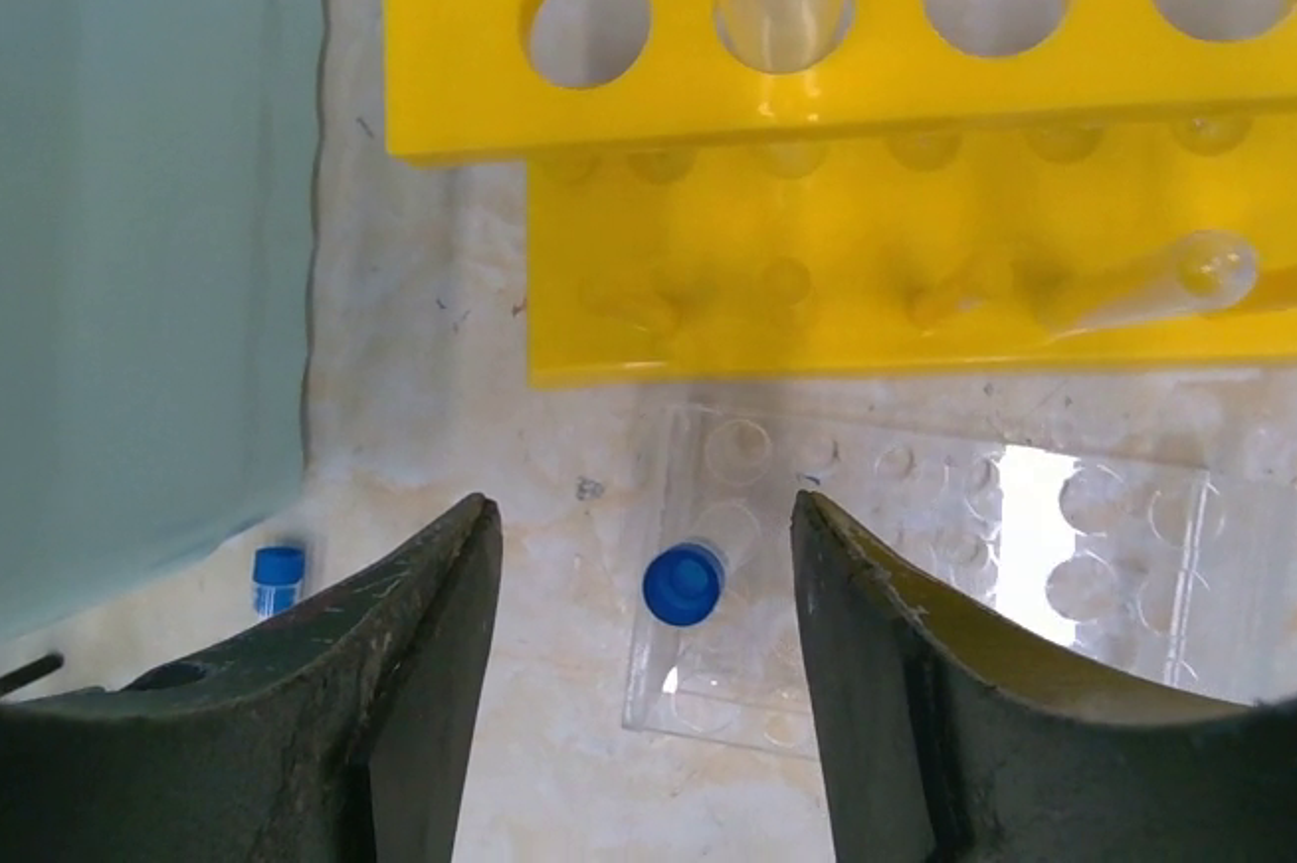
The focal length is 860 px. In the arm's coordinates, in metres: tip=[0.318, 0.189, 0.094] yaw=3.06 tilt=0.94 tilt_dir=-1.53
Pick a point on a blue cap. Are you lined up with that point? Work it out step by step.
Blue cap: at (684, 571)
Going straight down, the gripper lands at: (702, 488)
Offset right in the picture ≈ 0.008 m, after correcting for the viewing angle (in raw pixels, the point is left of the landing spot)
Offset up in the picture ≈ -0.009 m
Picture right, in the arm's axes = (cos(yaw), sin(yaw)) = (cos(3.06), sin(3.06)) = (-0.997, 0.082)
Picture up, in the arm's axes = (-sin(yaw), cos(yaw)) = (-0.082, -0.997)
Move = offset right * picture right + offset up * picture up = 0.008 * (-0.997, 0.082) + (-0.009) * (-0.082, -0.997) = (-0.007, 0.010) m
Goal = tip + move = (0.318, 0.189) + (-0.007, 0.010) = (0.311, 0.199) m
Length of the move = sqrt((-0.007)^2 + 0.010^2) = 0.012 m
Lined up (within 0.02 m)? 0.012 < 0.02, so yes
